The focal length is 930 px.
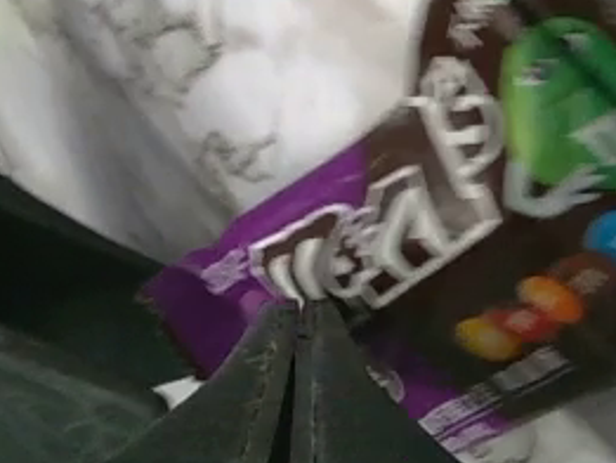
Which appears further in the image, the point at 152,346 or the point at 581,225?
the point at 152,346

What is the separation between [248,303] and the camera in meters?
0.169

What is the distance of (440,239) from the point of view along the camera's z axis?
0.414ft

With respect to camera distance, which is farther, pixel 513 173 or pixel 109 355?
pixel 109 355

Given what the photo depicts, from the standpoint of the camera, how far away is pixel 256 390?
10.2cm

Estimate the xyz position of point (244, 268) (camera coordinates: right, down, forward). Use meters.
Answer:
(-0.011, 0.007, 0.169)

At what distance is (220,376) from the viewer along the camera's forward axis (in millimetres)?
107

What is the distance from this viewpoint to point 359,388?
10.2 cm

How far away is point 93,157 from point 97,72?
30 mm

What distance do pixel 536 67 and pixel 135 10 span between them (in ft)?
0.453

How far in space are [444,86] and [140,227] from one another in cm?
15.2

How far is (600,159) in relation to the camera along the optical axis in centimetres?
10.3

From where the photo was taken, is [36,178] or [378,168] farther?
[36,178]

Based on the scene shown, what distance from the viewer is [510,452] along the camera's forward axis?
156 mm

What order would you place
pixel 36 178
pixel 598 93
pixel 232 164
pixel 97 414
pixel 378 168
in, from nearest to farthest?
pixel 598 93, pixel 378 168, pixel 97 414, pixel 232 164, pixel 36 178

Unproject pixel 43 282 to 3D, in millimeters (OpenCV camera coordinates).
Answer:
(-62, 12, 221)

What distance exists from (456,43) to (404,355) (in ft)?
0.168

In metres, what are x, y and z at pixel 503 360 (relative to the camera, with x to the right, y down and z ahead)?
(0.028, 0.018, 0.131)

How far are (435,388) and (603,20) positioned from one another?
0.067 metres

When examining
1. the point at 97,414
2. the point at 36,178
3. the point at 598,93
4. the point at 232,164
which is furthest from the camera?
the point at 36,178

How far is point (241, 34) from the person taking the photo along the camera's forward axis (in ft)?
0.608

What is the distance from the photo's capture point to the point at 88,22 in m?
0.243

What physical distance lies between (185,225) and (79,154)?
2.42 inches
